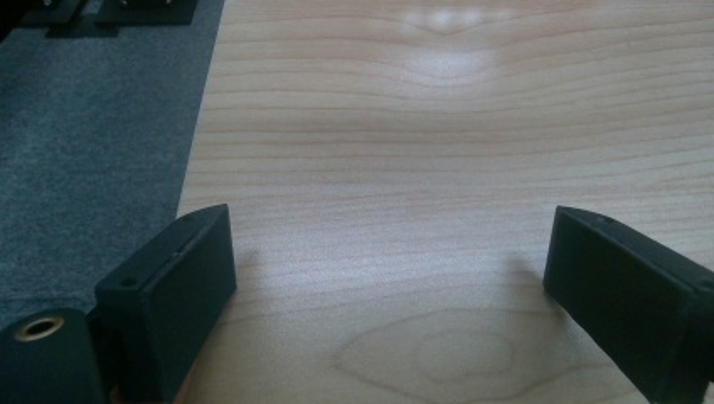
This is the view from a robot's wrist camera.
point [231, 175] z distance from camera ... 116 mm
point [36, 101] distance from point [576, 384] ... 1180 mm
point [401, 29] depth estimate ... 149 mm
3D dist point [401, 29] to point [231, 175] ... 91 mm
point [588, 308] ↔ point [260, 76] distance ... 125 mm
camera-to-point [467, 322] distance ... 96 mm
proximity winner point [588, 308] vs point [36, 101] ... Point [588, 308]
